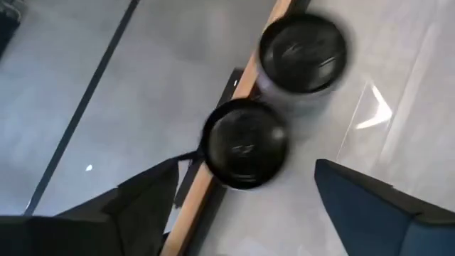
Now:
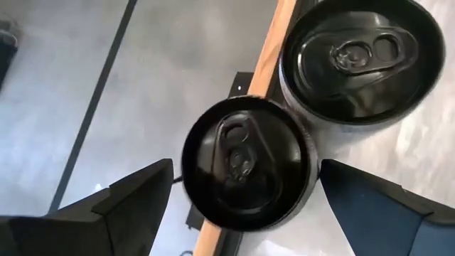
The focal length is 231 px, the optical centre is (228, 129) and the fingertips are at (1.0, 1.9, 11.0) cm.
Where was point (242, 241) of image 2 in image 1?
[213, 222]
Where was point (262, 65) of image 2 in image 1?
[252, 65]
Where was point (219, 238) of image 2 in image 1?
[196, 215]
